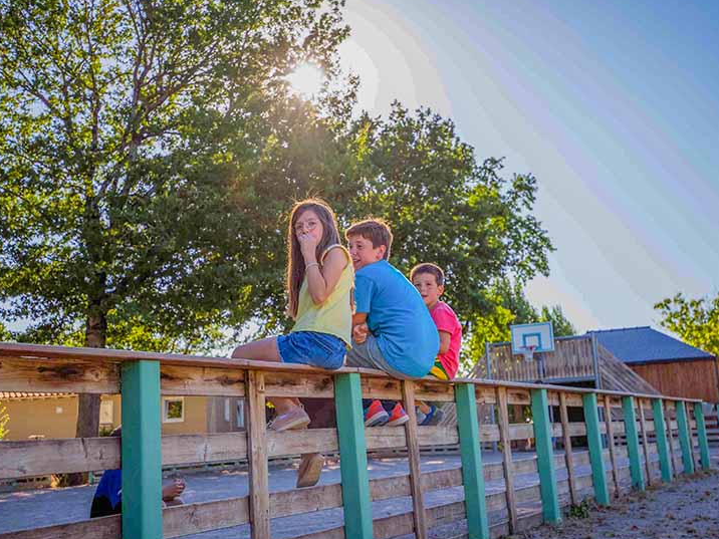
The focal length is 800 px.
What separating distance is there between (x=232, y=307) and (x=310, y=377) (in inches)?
673

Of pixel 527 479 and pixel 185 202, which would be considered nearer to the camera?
pixel 527 479

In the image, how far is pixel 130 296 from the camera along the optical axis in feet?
64.3

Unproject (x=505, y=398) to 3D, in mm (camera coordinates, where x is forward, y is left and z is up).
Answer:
(6818, -1241, -1099)

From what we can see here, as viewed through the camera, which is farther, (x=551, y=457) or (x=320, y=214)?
(x=551, y=457)

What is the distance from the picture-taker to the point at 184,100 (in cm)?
2357

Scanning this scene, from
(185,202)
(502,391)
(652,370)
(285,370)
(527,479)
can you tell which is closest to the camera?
(285,370)

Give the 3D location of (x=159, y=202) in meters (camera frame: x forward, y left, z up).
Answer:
(19.19, 4.82, 1.62)

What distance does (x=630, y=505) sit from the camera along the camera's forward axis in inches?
330

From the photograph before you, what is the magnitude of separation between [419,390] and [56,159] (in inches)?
660

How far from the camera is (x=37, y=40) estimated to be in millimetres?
21377

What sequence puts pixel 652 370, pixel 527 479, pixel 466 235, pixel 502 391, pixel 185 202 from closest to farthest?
pixel 502 391, pixel 527 479, pixel 185 202, pixel 466 235, pixel 652 370

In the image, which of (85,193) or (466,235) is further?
(466,235)

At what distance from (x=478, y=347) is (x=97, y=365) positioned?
55589 millimetres

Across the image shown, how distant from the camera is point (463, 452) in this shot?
590 cm

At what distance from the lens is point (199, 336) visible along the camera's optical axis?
79.5 feet

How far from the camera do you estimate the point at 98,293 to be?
19.6 meters

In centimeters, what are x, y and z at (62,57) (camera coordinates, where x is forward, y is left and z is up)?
(2150, 804, 574)

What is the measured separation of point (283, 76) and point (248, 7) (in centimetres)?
248

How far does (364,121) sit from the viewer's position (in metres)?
28.3

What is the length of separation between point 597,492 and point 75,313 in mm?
15906

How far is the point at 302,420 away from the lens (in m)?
4.32

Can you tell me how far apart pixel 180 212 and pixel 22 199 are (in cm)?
393
